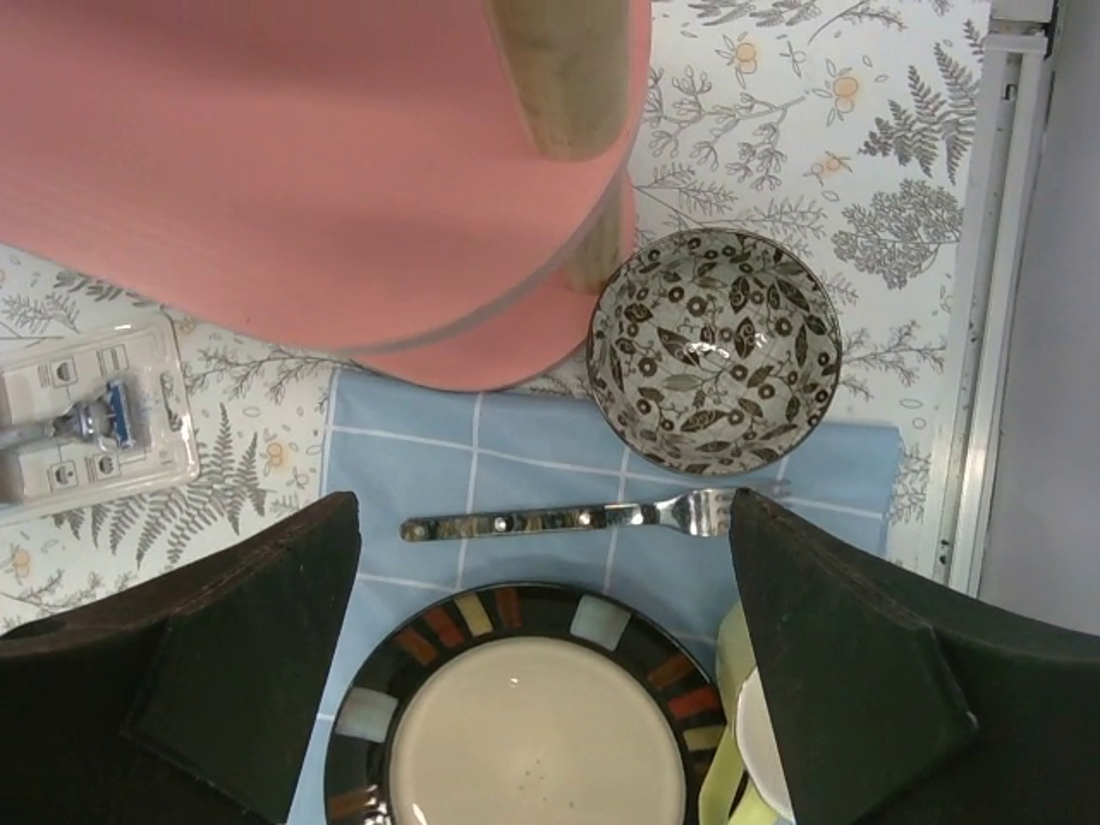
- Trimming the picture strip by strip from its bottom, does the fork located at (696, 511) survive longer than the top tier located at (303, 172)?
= no
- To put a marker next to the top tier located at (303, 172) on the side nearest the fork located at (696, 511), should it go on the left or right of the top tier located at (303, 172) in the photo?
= right
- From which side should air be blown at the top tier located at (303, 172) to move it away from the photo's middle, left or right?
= right
